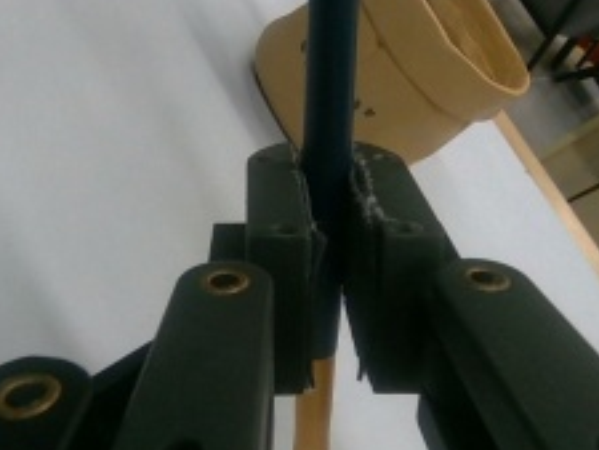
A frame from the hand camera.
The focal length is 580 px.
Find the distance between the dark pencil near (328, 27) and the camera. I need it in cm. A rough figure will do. 10 centimeters
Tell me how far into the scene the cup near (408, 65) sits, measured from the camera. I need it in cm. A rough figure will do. 19 centimeters
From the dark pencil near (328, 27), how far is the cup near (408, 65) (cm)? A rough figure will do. 10 centimeters
